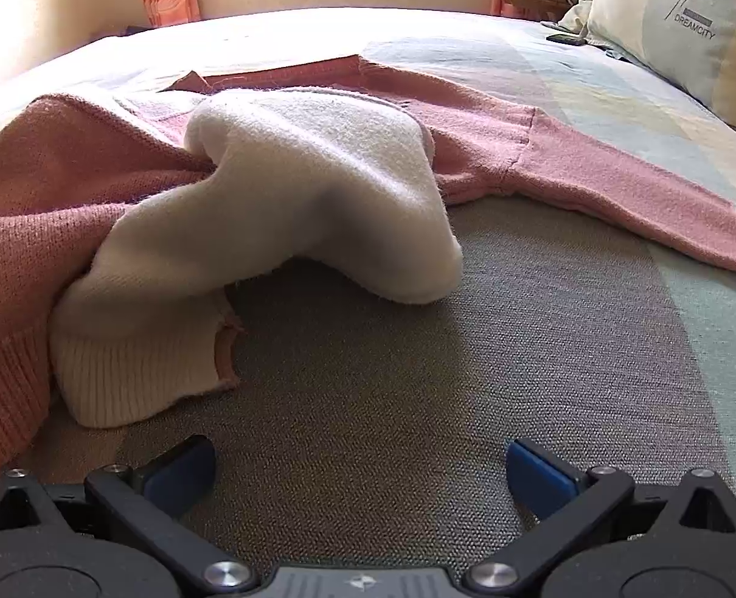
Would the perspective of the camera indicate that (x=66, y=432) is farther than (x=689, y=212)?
No

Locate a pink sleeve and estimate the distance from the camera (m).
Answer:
(620,188), 0.268 m

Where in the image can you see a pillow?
(713, 23)

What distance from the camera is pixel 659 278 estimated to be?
0.687 ft

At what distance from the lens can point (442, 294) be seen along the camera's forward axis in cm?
17.2

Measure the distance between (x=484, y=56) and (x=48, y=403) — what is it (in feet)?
2.079

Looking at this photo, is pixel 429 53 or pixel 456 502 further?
pixel 429 53

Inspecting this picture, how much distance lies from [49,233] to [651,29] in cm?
93.3

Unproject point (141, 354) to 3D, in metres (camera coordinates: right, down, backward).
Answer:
(-0.082, 0.019, -0.150)

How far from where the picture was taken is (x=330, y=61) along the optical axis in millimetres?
404

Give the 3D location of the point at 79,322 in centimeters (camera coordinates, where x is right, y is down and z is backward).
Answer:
(-9.8, 0.6, -13.2)

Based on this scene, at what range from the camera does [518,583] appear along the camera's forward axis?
0.052m

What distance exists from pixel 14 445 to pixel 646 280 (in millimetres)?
294

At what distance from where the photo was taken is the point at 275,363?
6.73 inches

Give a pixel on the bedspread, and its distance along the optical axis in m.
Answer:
[439, 376], 0.166 m

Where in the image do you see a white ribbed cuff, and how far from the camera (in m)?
[134,371], 0.148 m

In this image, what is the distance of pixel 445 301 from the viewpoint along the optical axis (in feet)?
0.641

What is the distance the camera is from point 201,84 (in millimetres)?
430

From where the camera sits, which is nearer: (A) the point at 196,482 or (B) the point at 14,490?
(B) the point at 14,490

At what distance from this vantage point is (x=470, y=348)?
0.176m

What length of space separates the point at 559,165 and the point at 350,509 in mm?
252

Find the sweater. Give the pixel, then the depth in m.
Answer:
[287, 193], 0.129 m
